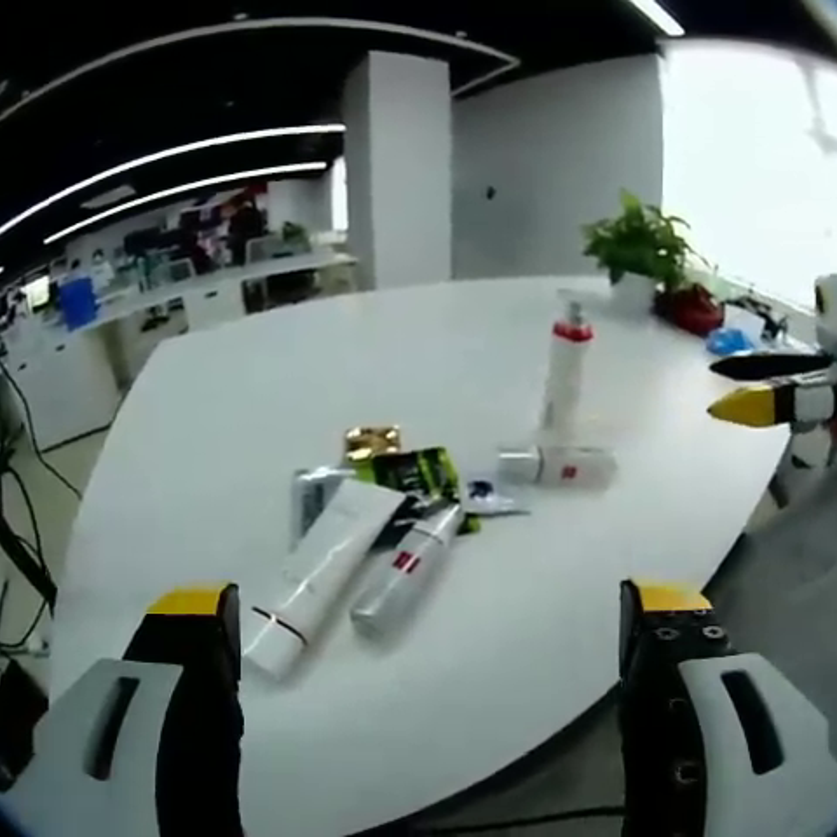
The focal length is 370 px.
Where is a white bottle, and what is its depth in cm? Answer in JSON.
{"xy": [396, 585], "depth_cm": 22.5}
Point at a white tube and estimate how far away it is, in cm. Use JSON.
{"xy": [326, 557], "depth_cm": 24.7}
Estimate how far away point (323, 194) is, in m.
4.82
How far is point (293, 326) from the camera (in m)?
0.85
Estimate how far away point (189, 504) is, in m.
0.33
